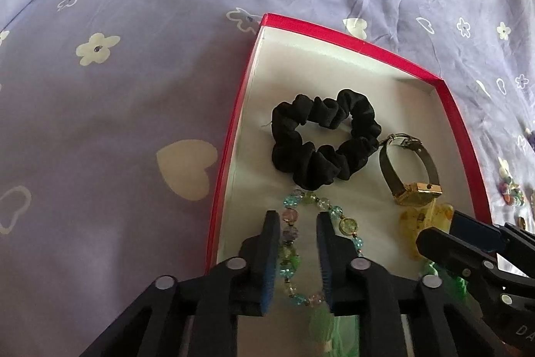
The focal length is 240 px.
[request] Would the black scrunchie at 313,168 have to shift right in the image to move horizontally toward the watch at 407,194?
[a] no [b] yes
[reply] b
[request] Splitting the picture with one vertical line so the black scrunchie at 313,168 and the watch at 407,194 land on different sides, which side gets the black scrunchie at 313,168: right or left?
[a] right [b] left
[reply] b
